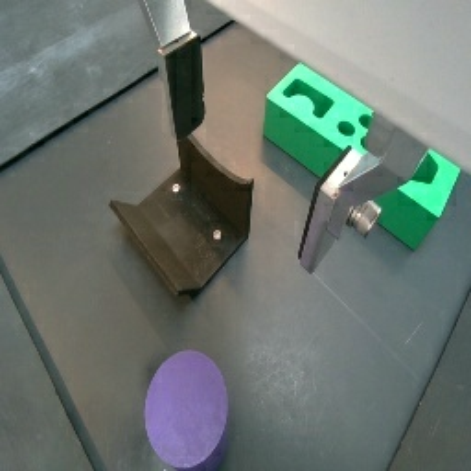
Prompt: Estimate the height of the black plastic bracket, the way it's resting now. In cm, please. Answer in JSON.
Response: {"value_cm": 6.1}

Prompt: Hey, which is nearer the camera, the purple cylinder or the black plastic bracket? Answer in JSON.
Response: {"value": "purple cylinder"}

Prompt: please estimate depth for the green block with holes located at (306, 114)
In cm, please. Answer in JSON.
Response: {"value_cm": 36.7}

